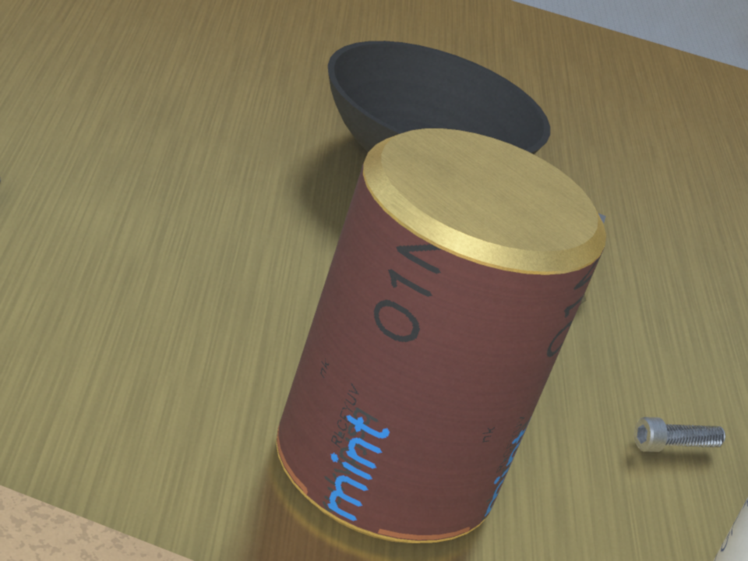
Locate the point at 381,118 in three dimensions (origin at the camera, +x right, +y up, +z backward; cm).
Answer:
(0.3, 7.5, -71.3)

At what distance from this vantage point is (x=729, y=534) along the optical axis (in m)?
0.48

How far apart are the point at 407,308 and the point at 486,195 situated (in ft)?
0.13

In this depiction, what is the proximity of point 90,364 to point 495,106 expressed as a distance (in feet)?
0.93

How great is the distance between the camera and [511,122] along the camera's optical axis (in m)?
0.71

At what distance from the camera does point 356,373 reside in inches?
17.58

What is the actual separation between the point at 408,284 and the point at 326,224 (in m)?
0.20

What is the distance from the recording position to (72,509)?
44.6cm

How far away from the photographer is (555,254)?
42.4cm

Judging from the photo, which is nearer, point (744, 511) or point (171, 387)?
point (744, 511)

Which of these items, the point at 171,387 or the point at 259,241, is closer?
the point at 171,387

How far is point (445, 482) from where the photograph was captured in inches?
18.05

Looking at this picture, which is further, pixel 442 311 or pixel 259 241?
pixel 259 241

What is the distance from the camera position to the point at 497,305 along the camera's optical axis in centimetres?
42.4

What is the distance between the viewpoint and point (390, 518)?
0.46 meters

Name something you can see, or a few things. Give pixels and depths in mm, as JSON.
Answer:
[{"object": "can", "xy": [435, 333], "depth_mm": 429}]

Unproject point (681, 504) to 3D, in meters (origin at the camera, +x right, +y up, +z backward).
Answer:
(0.107, -0.078, -0.534)

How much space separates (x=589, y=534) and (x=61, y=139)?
269 mm
